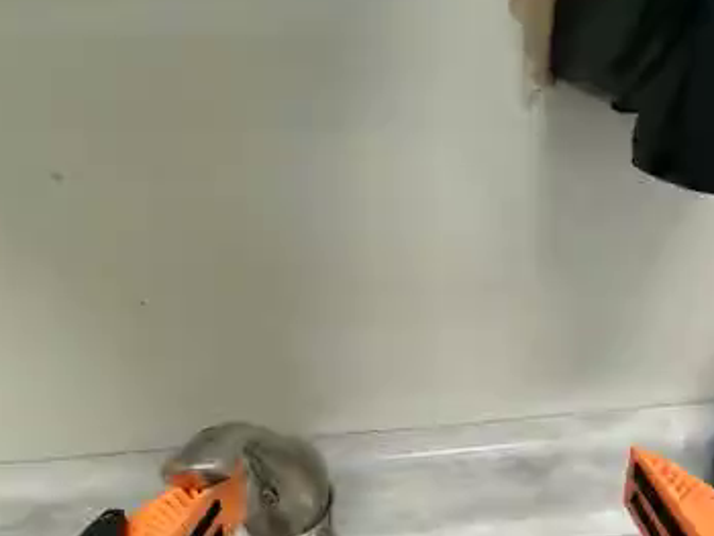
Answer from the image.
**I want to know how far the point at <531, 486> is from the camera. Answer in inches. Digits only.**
13.8

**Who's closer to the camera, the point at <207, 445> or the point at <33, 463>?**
point at <207, 445>

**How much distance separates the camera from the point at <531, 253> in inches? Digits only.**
11.3

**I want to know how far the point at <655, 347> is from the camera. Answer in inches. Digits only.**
12.5

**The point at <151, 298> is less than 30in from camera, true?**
Yes

